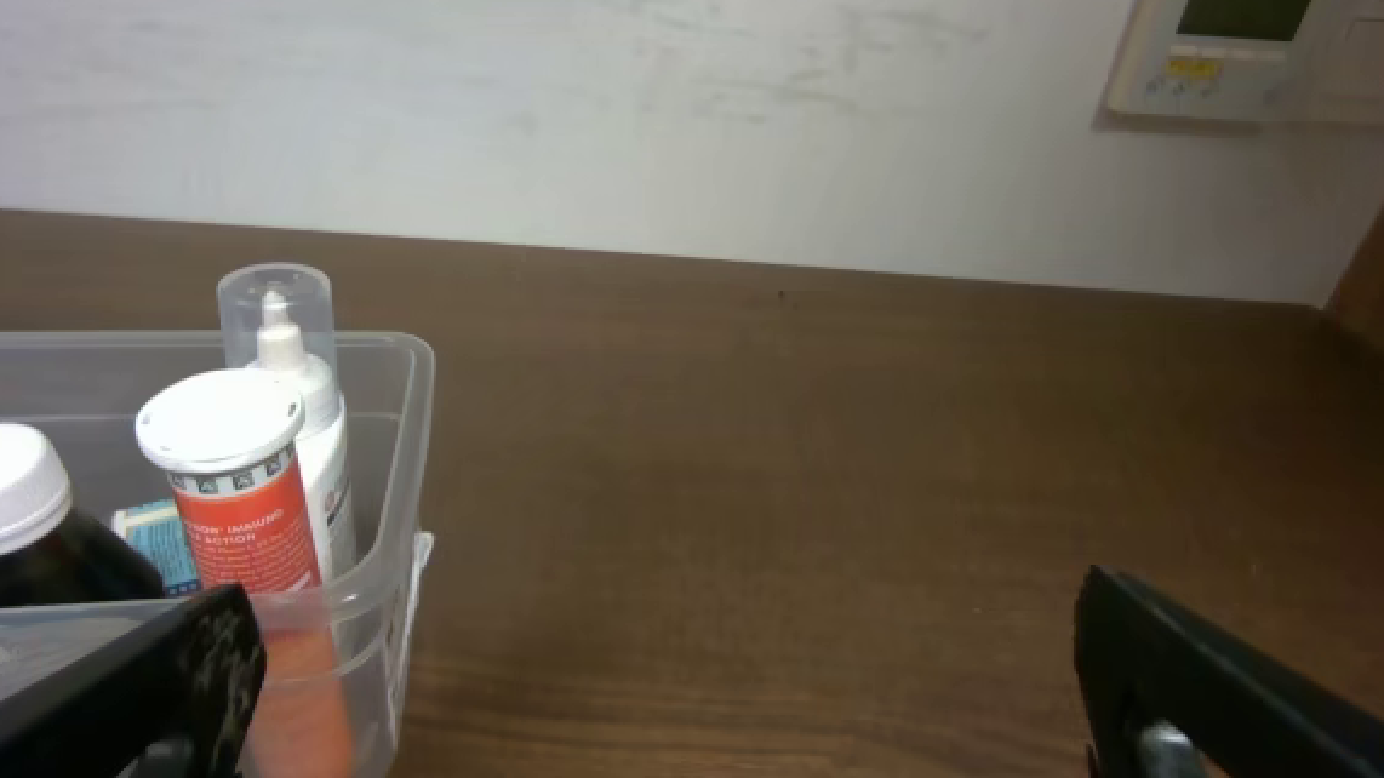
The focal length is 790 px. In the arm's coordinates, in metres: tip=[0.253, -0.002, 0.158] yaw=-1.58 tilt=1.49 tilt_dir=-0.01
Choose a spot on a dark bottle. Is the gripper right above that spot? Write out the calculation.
Dark bottle: pixel (37, 556)
Spot straight below the gripper: below the image
Error right in the image ≈ -0.147 m
Error up in the image ≈ 0.078 m
Image right, in the arm's axes = (cos(yaw), sin(yaw)) = (cos(-1.58), sin(-1.58)) = (-0.009, -1.000)
Image up, in the arm's axes = (-sin(yaw), cos(yaw)) = (1.000, -0.009)
Move = error right × image right + error up × image up = -0.147 × (-0.009, -1.000) + 0.078 × (1.000, -0.009) = (0.079, 0.146) m
Target = tip + move = (0.253, -0.002) + (0.079, 0.146) = (0.332, 0.144) m
Length of the move = √(0.079² + 0.146²) = 0.166 m
Lined up (within 0.02 m)? 0.166 ≥ 0.02, so no
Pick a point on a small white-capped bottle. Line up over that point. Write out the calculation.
Small white-capped bottle: pixel (272, 296)
Spot straight below the gripper: below the image
Error right in the image ≈ -0.100 m
Error up in the image ≈ 0.129 m
Image right, in the arm's axes = (cos(yaw), sin(yaw)) = (cos(-1.58), sin(-1.58)) = (-0.009, -1.000)
Image up, in the arm's axes = (-sin(yaw), cos(yaw)) = (1.000, -0.009)
Move = error right × image right + error up × image up = -0.100 × (-0.009, -1.000) + 0.129 × (1.000, -0.009) = (0.130, 0.099) m
Target = tip + move = (0.253, -0.002) + (0.130, 0.099) = (0.383, 0.097) m
Length of the move = √(0.130² + 0.099²) = 0.163 m
Lined up before the move (within 0.02 m)? 0.163 ≥ 0.02, so no
